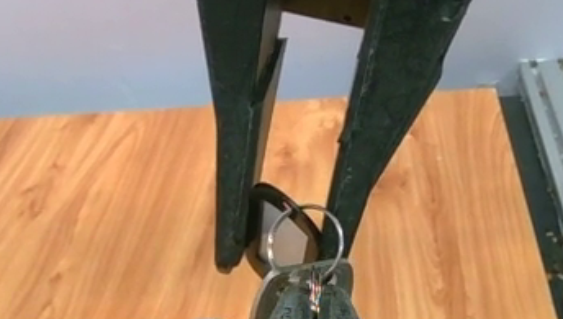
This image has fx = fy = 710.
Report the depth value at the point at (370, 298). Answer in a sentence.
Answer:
The distance from the camera to the point at (370, 298) is 48.8 centimeters.
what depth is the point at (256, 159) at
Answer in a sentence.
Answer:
The image puts the point at (256, 159) at a depth of 16.4 centimeters.
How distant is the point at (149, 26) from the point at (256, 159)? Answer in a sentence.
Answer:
The segment joining the point at (256, 159) and the point at (149, 26) has a length of 65.4 centimeters.
